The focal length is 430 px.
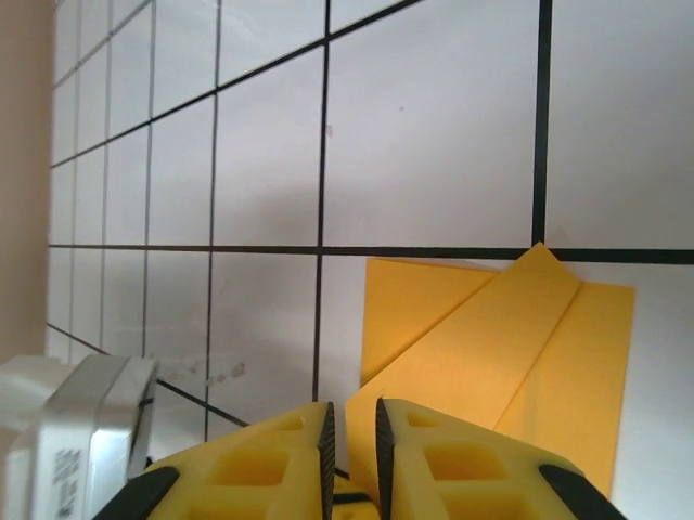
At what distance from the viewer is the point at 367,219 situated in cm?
18.3

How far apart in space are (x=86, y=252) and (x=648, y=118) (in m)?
0.483

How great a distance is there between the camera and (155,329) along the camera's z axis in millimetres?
326

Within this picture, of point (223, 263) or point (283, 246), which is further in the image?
point (223, 263)

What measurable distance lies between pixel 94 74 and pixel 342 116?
0.375m

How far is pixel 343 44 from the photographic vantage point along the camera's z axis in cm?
19.4

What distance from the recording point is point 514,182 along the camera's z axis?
0.460ft

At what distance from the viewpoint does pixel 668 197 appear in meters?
0.112

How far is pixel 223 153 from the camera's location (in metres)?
0.262

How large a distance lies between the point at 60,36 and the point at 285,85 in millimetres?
487

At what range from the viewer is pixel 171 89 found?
0.313 m

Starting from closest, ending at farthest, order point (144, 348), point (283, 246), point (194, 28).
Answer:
1. point (283, 246)
2. point (194, 28)
3. point (144, 348)

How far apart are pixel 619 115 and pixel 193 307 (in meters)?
0.254

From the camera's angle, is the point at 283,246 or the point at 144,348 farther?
the point at 144,348

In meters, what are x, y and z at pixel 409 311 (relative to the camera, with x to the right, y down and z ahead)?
(0.025, 0.018, 0.168)

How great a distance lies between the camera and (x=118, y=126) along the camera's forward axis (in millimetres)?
386

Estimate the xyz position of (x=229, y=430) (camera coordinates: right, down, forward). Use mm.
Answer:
(-70, 99, 255)

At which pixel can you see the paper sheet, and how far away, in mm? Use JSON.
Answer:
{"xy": [510, 347], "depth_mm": 139}
